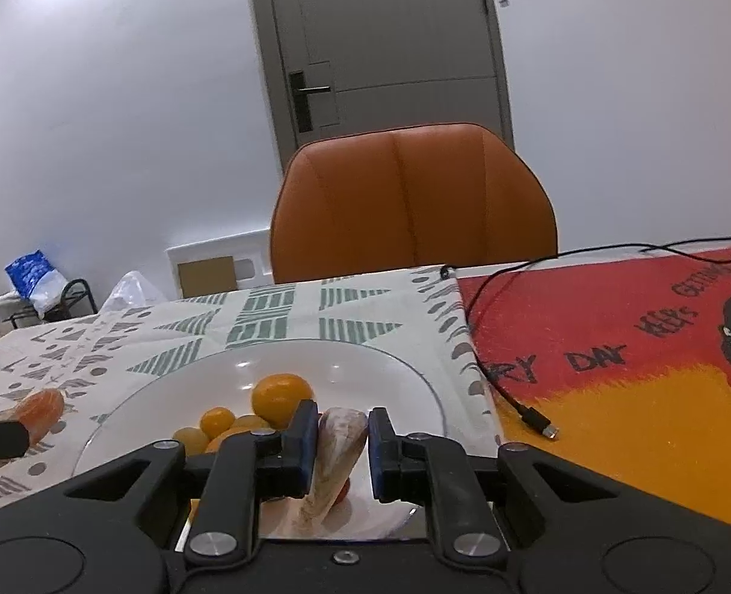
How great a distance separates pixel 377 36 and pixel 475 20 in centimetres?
38.1

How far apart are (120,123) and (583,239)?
1742 millimetres

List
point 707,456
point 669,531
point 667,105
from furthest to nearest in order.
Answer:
1. point 667,105
2. point 707,456
3. point 669,531

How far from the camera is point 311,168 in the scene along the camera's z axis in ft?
2.391

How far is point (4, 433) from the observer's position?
14.8cm

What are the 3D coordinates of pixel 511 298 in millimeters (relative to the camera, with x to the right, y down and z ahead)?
(145, 1, 430)

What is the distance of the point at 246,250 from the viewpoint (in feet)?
5.643

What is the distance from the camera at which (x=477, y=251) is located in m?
0.762

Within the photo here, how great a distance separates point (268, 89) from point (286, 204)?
1053 millimetres

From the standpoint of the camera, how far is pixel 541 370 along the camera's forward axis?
0.310 m

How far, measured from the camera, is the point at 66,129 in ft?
4.982

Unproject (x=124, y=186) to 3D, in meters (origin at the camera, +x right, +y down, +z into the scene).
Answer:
(-0.994, -0.463, 1.634)

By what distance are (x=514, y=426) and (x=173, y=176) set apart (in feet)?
5.608

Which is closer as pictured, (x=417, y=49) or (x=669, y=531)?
(x=669, y=531)

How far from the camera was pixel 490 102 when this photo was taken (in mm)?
1544

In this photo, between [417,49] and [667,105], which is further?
[417,49]

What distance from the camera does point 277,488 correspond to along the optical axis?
0.088m

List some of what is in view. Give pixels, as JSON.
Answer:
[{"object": "black cable", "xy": [535, 418]}]
